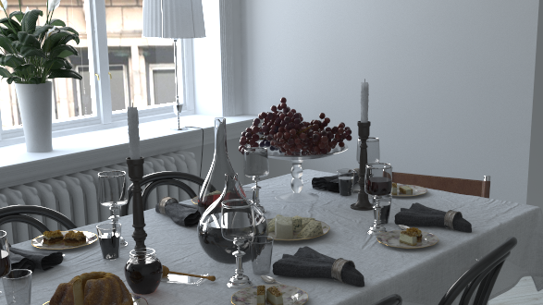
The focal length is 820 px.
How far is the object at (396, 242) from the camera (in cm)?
243.8
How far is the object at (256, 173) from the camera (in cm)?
275.4
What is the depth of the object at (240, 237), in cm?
204.9
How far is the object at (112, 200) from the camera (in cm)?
236.6
